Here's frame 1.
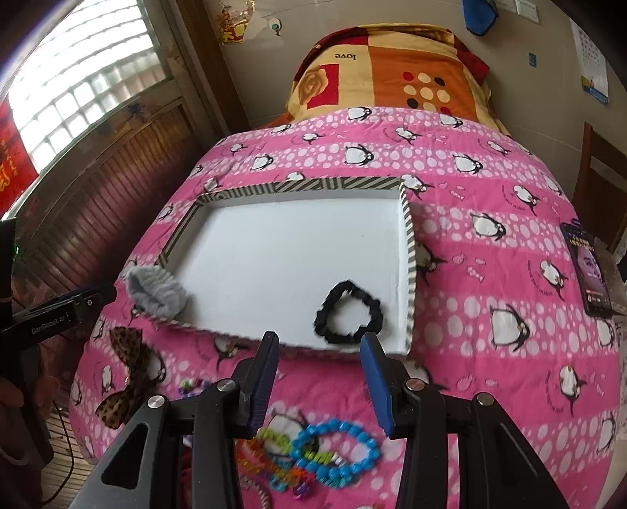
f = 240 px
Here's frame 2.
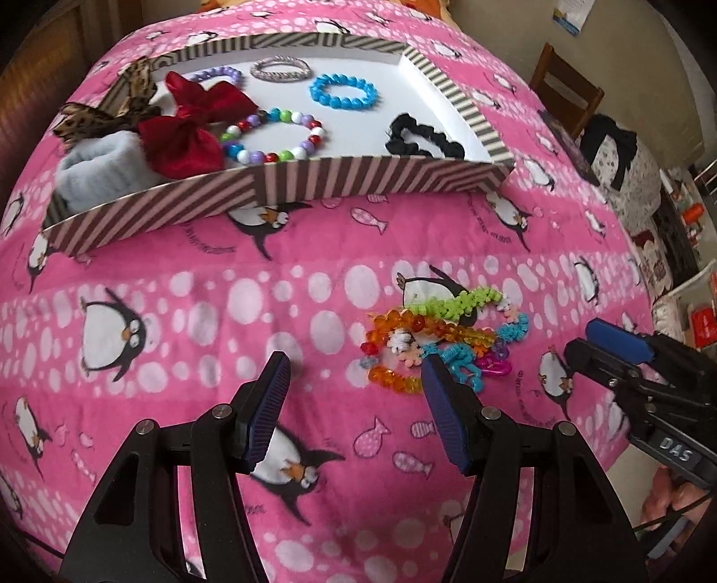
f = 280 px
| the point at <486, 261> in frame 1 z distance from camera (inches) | 9 |
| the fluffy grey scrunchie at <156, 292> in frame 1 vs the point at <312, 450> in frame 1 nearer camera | point at <312, 450> in frame 1 |
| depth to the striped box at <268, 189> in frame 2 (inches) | 5 |
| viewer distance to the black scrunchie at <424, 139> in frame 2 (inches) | 8 |
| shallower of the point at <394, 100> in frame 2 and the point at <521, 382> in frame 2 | point at <521, 382> in frame 2 |
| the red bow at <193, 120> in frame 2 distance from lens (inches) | 5 |
